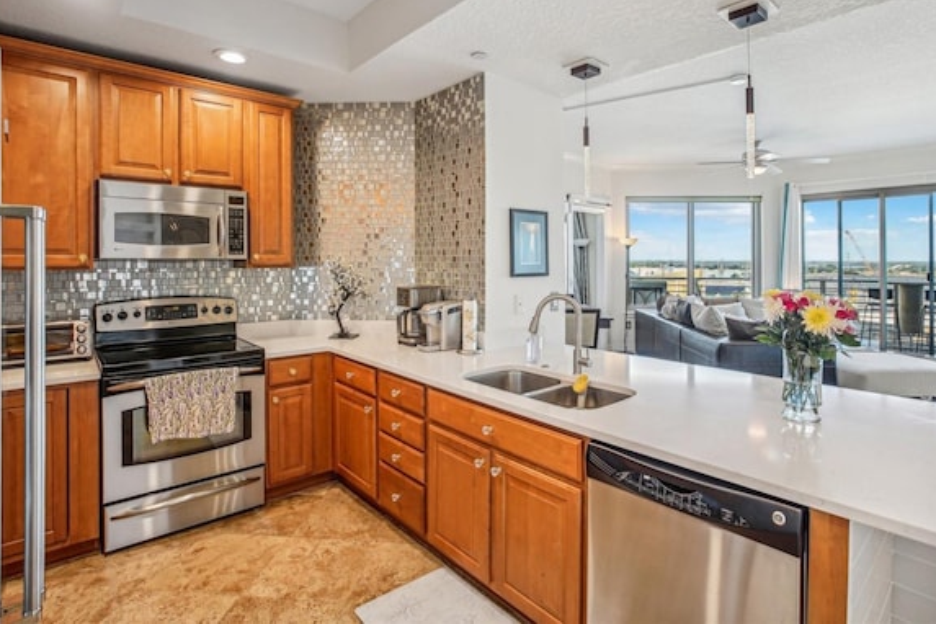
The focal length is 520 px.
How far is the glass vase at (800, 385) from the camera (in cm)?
165.8
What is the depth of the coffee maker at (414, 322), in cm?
312.1
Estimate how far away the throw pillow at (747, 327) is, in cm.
474.2
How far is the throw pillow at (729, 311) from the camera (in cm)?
602.0
